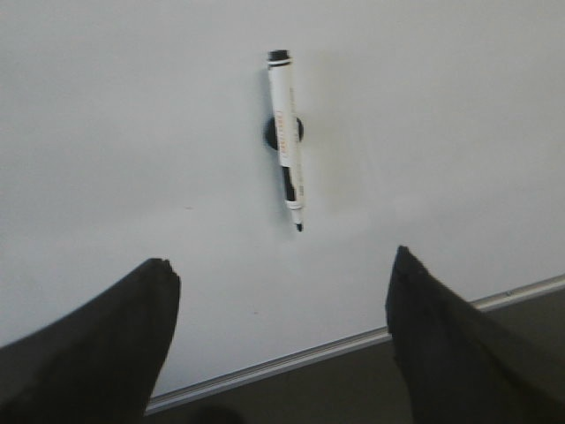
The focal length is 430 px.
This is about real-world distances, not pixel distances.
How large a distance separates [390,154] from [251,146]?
0.114 metres

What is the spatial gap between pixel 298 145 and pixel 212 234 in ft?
0.340

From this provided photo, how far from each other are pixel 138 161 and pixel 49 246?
0.313ft

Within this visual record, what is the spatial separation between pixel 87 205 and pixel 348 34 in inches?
8.96

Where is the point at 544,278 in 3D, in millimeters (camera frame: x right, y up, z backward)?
(256, -85, -429)

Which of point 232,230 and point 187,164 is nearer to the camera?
point 187,164

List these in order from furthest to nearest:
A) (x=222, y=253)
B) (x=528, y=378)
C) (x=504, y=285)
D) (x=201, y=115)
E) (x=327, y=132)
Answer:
(x=504, y=285) > (x=222, y=253) > (x=327, y=132) > (x=201, y=115) > (x=528, y=378)

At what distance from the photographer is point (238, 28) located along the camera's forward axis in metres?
0.296

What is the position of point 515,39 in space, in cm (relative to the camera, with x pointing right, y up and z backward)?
(17.6, 11.6, -33.1)

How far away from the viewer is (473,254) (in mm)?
402

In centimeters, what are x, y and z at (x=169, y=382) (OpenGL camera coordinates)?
(-10.3, -17.3, -39.8)

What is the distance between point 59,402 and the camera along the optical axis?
6.8cm

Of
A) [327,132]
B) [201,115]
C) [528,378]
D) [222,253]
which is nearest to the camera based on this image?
[528,378]

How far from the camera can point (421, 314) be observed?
96 mm

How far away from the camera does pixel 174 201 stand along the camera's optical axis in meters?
0.334

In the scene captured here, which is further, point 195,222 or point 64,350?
point 195,222

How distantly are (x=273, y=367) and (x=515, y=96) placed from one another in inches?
12.46

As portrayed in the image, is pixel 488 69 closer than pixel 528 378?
No

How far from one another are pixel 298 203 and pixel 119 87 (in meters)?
0.151

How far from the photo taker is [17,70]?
28.3 centimetres

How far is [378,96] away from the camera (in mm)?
331

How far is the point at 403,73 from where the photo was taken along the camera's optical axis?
0.328 metres

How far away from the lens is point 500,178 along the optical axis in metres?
0.376
